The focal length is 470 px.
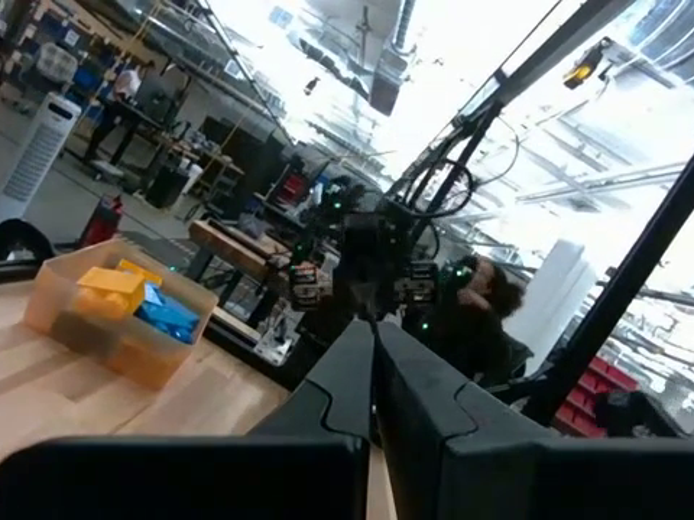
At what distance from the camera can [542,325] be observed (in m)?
4.44

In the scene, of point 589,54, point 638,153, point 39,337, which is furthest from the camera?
point 638,153

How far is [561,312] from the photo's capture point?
14.461 ft

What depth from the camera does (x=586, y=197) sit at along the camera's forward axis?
4769mm

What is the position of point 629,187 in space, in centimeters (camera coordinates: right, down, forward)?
(252.8, -65.4, 425.0)

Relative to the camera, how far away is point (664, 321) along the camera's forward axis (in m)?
4.59

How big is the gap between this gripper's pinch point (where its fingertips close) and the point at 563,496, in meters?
0.07

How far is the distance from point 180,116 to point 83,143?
1.09 m

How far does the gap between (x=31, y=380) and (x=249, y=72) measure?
5.31 m

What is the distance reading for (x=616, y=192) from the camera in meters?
4.46

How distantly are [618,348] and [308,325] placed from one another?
499.0 cm

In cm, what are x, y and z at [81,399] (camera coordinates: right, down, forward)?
(-25.1, 13.2, 43.1)

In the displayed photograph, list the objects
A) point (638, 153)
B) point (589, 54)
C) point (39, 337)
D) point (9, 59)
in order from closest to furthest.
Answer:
point (39, 337) → point (589, 54) → point (638, 153) → point (9, 59)

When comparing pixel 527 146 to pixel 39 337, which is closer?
pixel 39 337

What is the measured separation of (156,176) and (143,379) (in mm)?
5218

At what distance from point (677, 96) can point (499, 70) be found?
1323 millimetres

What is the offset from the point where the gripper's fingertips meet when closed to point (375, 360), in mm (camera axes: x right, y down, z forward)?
(-1, -1, -21)

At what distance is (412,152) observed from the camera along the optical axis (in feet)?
16.97

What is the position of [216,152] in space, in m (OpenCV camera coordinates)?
(-1.483, -1.217, 5.261)

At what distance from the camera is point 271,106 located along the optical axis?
5231mm

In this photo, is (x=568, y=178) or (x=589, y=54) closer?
(x=589, y=54)

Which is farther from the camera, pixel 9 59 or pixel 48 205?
pixel 9 59

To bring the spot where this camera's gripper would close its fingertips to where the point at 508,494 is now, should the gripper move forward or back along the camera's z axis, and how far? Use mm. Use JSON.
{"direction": "back", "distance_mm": 66}

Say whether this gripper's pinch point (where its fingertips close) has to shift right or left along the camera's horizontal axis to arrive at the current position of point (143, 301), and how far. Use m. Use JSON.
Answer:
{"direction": "left", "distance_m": 0.253}

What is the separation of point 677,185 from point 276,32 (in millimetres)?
5155

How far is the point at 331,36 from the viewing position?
4.94 m

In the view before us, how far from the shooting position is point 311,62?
16.943 feet
